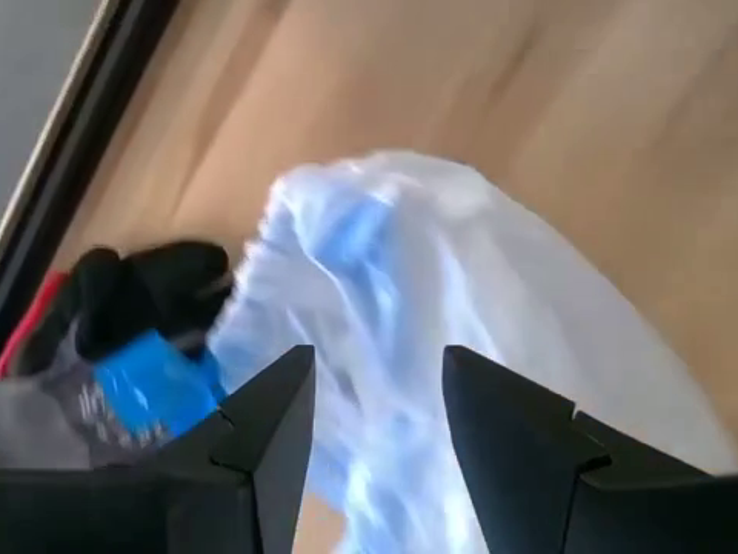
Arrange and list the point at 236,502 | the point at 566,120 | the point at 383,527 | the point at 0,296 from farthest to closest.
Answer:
the point at 0,296, the point at 566,120, the point at 383,527, the point at 236,502

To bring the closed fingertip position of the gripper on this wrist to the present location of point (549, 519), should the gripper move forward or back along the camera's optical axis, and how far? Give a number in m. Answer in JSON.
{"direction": "back", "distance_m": 0.046}

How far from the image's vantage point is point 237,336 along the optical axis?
0.183 m

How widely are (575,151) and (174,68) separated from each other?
192 mm

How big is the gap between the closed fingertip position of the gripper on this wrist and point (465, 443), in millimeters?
27

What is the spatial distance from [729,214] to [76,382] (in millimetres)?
305

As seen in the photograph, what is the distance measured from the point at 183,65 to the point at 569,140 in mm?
184

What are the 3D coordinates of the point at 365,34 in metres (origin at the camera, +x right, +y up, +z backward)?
(-0.002, 0.109, -0.224)

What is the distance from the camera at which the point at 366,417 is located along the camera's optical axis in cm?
16.8

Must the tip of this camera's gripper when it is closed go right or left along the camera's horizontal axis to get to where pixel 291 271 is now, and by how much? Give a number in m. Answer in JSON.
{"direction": "left", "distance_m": 0.029}

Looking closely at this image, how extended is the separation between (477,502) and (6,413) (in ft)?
0.897

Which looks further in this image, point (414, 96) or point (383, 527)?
point (414, 96)

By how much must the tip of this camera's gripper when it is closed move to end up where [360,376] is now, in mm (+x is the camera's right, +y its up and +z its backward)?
(-5, -14, -59)

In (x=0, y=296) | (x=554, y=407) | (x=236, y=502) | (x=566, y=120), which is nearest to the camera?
(x=236, y=502)

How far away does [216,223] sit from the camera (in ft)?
0.802

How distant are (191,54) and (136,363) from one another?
15.4 cm

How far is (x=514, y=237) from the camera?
0.553 feet

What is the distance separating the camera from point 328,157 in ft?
0.761

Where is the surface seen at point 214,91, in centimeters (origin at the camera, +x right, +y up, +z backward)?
(-7.6, 9.1, -24.0)

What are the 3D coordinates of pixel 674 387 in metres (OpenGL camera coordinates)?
(0.121, -0.044, -0.207)

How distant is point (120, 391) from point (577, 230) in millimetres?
194

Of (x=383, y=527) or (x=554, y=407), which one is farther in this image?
(x=383, y=527)

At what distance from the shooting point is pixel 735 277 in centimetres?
20.6

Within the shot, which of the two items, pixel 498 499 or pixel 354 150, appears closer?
pixel 498 499

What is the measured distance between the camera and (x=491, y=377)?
0.283 ft

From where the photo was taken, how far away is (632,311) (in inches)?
8.31

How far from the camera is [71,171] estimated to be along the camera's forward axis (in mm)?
251
